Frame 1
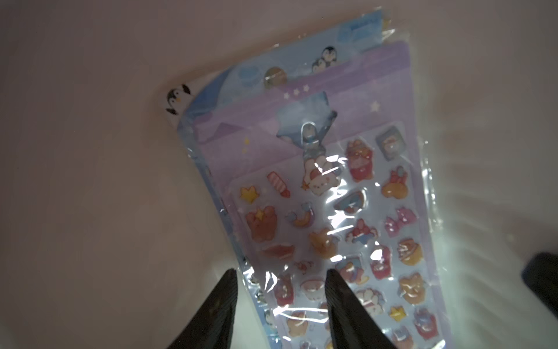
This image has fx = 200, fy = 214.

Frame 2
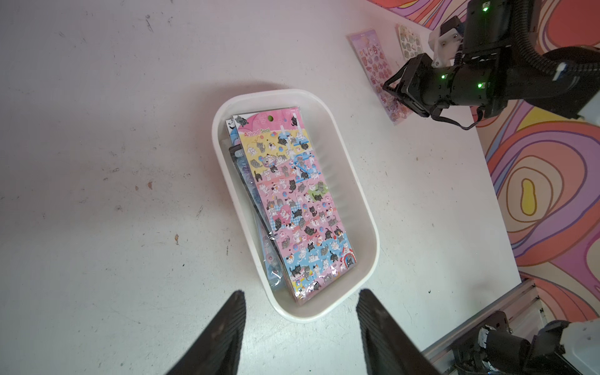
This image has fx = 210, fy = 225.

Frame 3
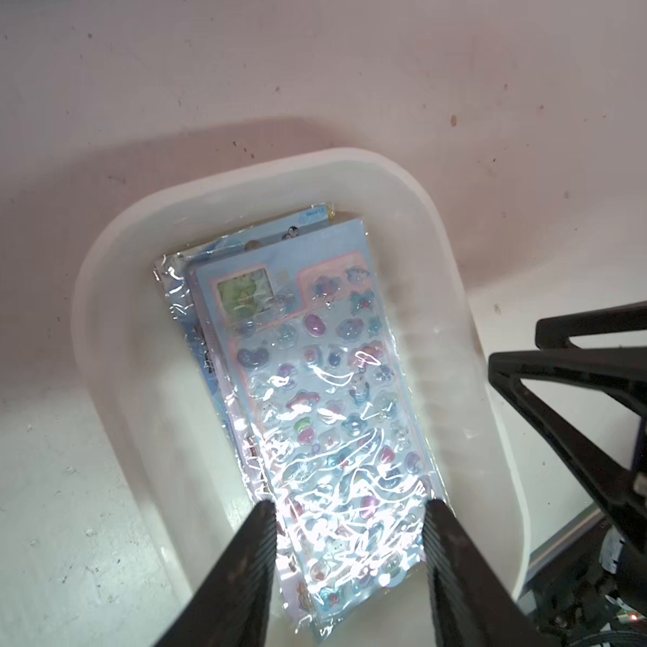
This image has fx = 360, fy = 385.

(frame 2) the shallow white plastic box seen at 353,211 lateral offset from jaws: 7.6 centimeters right.
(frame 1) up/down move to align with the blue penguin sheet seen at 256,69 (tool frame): 8.7 centimeters up.
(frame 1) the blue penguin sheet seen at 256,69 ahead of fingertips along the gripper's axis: 3.7 centimeters.
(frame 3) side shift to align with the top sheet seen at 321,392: 1.5 centimeters left.
